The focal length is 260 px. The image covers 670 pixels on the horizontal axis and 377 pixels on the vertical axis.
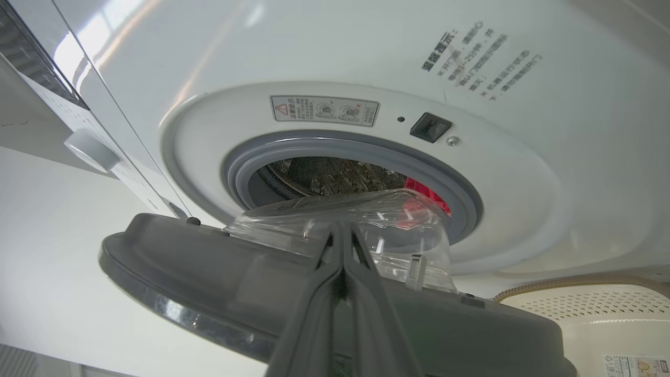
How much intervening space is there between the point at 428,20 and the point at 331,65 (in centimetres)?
5.2

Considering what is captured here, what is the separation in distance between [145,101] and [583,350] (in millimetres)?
718

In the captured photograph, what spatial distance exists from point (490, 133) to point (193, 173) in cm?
33.2

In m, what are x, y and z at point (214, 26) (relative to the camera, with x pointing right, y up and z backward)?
(-0.062, 0.096, -0.131)

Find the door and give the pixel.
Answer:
(209, 272)

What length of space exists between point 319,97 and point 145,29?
10.8 cm

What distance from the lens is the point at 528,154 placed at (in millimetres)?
181

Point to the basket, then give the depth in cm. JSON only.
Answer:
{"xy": [602, 309], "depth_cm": 39.6}

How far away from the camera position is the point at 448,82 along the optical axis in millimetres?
134

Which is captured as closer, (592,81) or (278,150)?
(592,81)

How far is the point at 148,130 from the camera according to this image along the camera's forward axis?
0.784ft

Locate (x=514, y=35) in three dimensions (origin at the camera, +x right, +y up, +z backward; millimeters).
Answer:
(78, 76, -107)

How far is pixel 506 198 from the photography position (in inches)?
9.95

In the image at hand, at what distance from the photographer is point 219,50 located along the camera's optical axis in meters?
0.144

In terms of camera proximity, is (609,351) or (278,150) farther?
(609,351)

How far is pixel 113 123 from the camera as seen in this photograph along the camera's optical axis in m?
0.242

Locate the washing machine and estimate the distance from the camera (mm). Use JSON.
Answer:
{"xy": [367, 53], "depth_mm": 128}

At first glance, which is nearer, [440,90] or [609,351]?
[440,90]

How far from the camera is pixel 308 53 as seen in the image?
0.135 meters

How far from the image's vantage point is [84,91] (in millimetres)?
204
